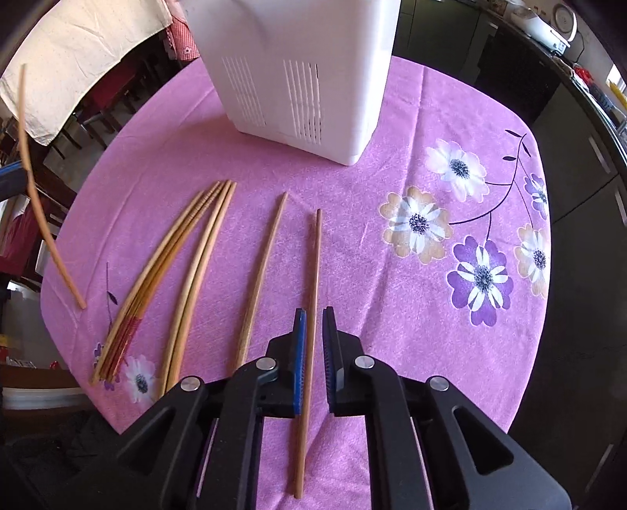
**In terms of distance from the camera, does the surface at [365, 373] exceed the surface at [449, 259]? Answer yes or no.**
no

**Which sits in front relative to the camera, the surface at [339, 186] or the surface at [234, 368]?**
The nearer one is the surface at [234, 368].

**Give me the range from the camera to the surface at [348, 206]. No need to be exact.**
The depth is 7 in.

**What distance separates the surface at [136, 237] from the camera? No need to be exact.**
Roughly 7 in.

**what is distance of the surface at [340, 306] to the camera
No need to be exact.**
That's 6 in.

